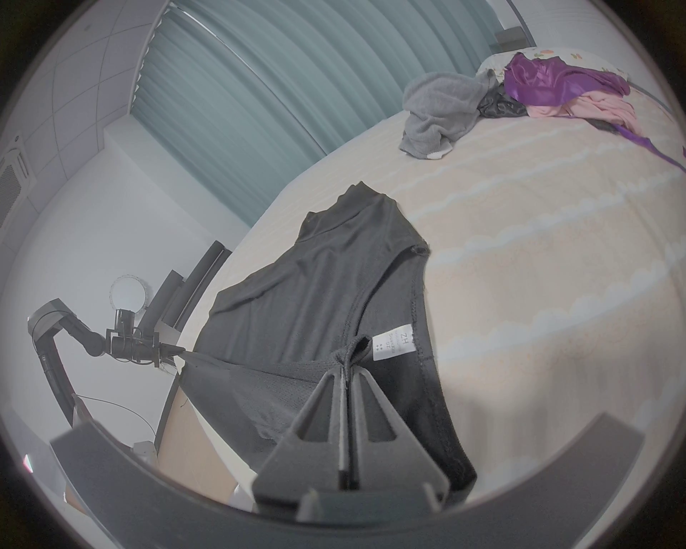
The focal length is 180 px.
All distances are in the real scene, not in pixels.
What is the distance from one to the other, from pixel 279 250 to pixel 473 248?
38.0cm

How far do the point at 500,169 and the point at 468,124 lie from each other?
199mm

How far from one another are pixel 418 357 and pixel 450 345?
22 millimetres

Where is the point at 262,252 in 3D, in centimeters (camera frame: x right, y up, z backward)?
(-23.5, 6.4, -51.4)

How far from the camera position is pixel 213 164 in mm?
1659

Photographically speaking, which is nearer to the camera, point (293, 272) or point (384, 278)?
point (384, 278)

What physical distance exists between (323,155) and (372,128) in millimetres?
695

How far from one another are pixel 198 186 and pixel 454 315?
289.1 centimetres

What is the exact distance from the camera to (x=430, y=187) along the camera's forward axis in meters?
0.22

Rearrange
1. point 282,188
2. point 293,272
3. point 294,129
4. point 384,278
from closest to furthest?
point 384,278 < point 293,272 < point 294,129 < point 282,188

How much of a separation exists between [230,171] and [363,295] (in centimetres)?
233.0

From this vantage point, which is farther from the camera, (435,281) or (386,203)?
(386,203)

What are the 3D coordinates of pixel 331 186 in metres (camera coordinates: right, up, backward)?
(-0.030, 0.248, -0.494)

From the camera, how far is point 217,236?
6.930 ft

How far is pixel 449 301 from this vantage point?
123 mm

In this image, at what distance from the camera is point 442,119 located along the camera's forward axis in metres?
0.23

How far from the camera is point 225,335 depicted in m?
0.32

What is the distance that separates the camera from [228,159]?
1593 millimetres

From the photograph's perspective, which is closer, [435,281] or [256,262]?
[435,281]

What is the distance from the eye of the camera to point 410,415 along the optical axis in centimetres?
8.9

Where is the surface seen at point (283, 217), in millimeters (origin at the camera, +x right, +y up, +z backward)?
(-209, 204, -625)

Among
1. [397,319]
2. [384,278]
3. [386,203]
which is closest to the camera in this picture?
[397,319]

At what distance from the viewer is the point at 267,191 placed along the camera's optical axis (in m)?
1.89
